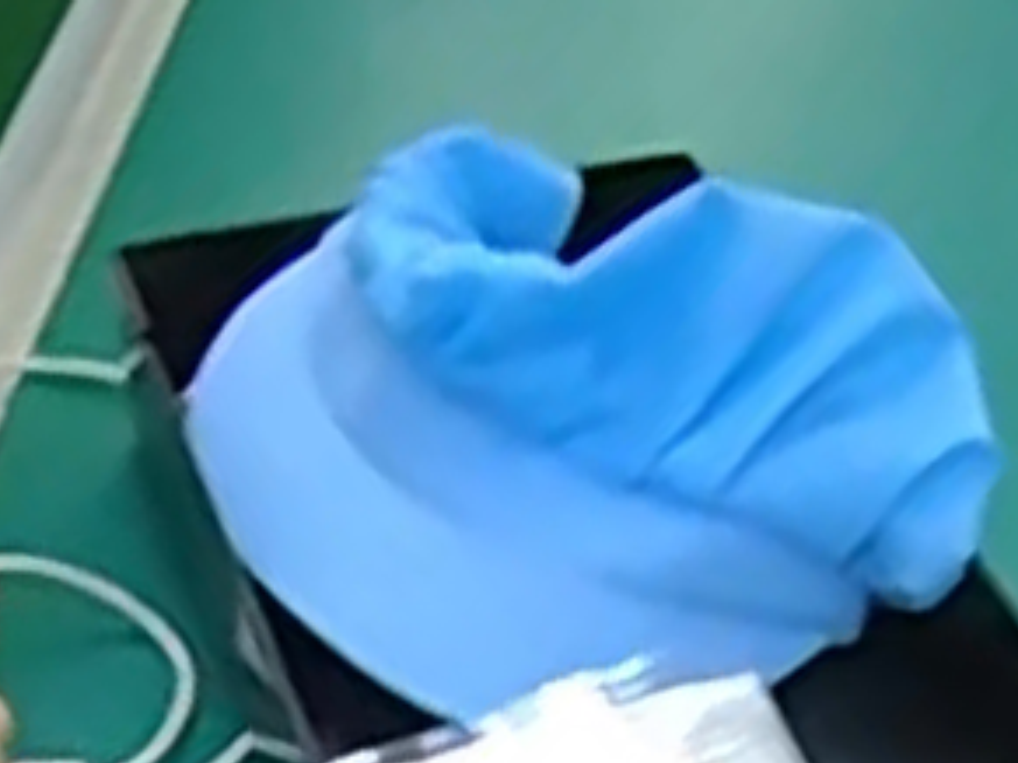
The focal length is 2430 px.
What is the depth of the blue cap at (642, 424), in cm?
57.9
